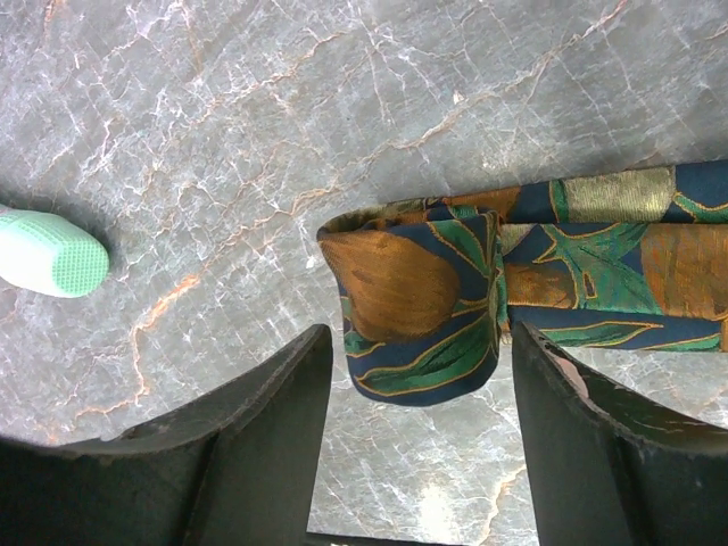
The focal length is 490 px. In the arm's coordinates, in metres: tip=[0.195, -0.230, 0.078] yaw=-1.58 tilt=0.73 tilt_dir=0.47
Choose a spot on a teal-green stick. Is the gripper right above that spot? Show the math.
Teal-green stick: at (22, 243)
Going straight down, the gripper lands at: (419, 335)
Gap right in the picture: about -0.247 m
Gap up in the picture: about 0.007 m
Picture right, in the arm's axes = (cos(yaw), sin(yaw)) = (cos(-1.58), sin(-1.58)) = (-0.009, -1.000)
Picture up, in the arm's axes = (-sin(yaw), cos(yaw)) = (1.000, -0.009)
Move = gap right * picture right + gap up * picture up = -0.247 * (-0.009, -1.000) + 0.007 * (1.000, -0.009) = (0.009, 0.247) m
New position = tip + move = (0.195, -0.230) + (0.009, 0.247) = (0.204, 0.017) m
Distance to move = sqrt(0.009^2 + 0.247^2) = 0.247 m
Lined up (within 0.02 m)? 0.247 >= 0.02, so no
